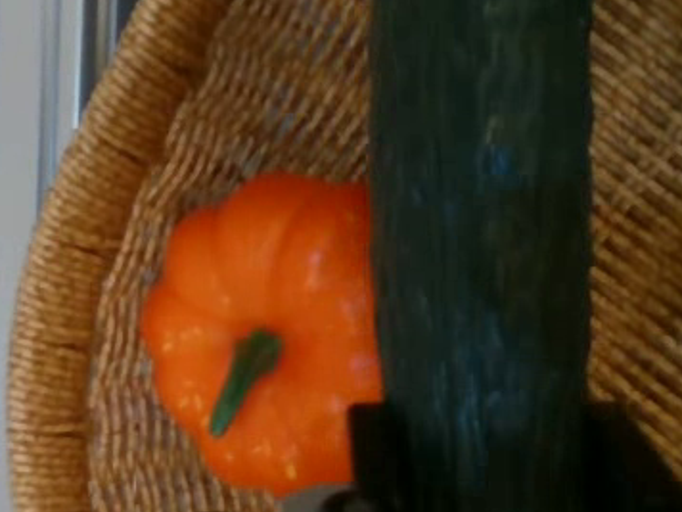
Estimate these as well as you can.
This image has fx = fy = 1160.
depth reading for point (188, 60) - 29.6 centimetres
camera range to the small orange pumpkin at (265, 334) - 28.4 centimetres
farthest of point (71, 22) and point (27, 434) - Point (71, 22)
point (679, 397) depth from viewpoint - 29.2 centimetres
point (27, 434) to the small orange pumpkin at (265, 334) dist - 7.1 centimetres
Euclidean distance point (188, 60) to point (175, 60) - 0.4 centimetres
